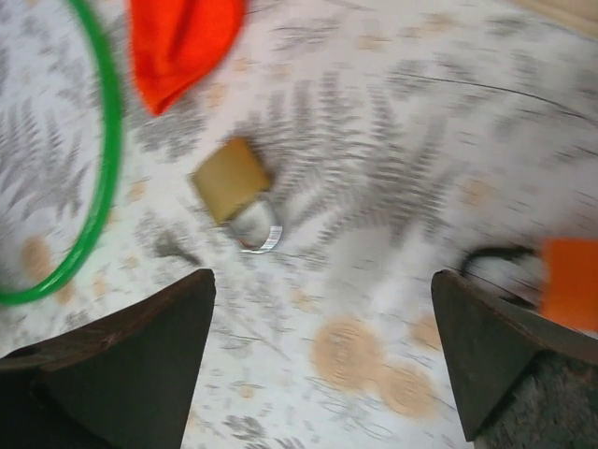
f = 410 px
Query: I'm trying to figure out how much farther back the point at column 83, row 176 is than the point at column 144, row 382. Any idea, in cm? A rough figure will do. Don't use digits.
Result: twenty-four centimetres
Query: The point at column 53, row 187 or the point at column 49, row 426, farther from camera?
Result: the point at column 53, row 187
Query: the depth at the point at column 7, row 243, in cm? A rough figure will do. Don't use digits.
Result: thirty-eight centimetres
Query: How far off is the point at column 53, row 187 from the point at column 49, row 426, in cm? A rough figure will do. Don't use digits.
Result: thirty-four centimetres
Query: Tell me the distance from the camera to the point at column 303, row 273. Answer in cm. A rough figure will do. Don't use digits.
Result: twenty-six centimetres
